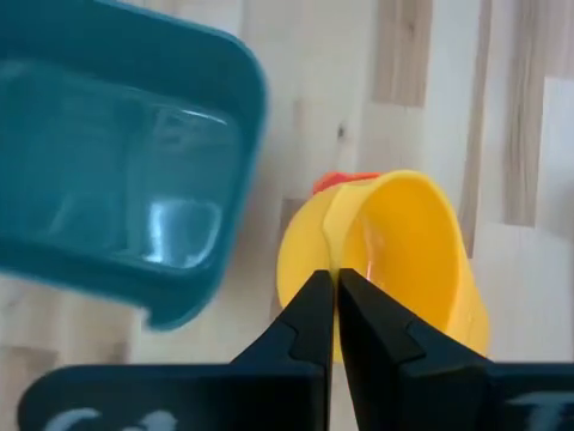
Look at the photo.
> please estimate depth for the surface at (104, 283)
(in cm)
22.0 centimetres
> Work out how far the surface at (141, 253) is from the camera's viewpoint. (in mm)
253 millimetres
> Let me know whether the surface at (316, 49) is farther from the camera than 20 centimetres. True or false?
true
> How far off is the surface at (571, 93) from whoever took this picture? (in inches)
11.1 inches
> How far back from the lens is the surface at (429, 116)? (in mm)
277 millimetres
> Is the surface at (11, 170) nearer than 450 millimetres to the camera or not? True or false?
true
